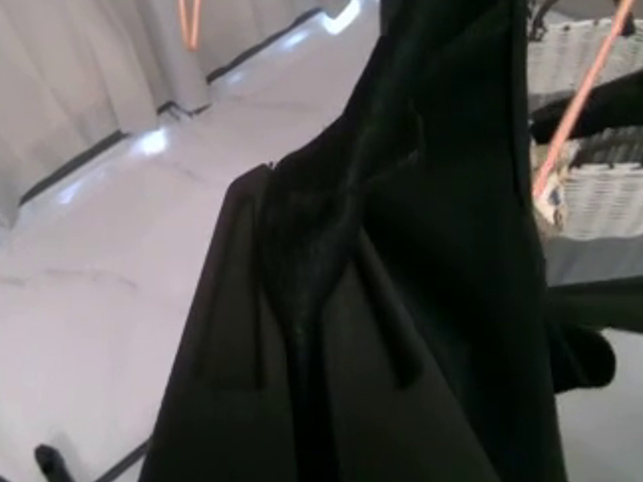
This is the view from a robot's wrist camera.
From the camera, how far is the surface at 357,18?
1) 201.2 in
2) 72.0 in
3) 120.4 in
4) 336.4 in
2) 72.0 in
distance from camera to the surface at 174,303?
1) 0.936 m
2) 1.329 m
2) 1.329 m
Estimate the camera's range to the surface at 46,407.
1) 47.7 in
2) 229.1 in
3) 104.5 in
1) 47.7 in
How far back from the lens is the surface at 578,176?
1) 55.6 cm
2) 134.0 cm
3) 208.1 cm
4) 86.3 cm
4) 86.3 cm
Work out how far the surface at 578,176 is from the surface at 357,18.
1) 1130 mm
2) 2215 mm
1) 1130 mm
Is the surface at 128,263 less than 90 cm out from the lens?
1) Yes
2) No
2) No
